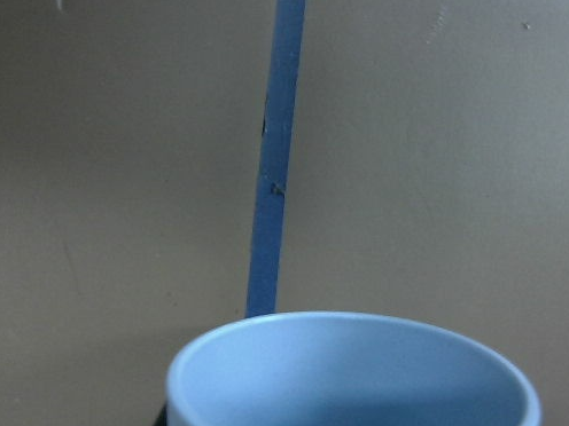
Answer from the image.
1. Guess how far the surface at (108,219) is from the lens. Give it in mm.
172 mm
2. What's the z-distance of the surface at (439,137) from the camera in mm?
198 mm
3. Depth to the surface at (458,203), please. Give it in mm.
199 mm
4. The surface at (108,28) is how far from the camera in mm?
174 mm
5. what is distance of the surface at (193,223) to the camera
Give it in mm.
178 mm
6. Could you work out the distance between the surface at (108,219) and the surface at (193,223) in mm?
27 mm
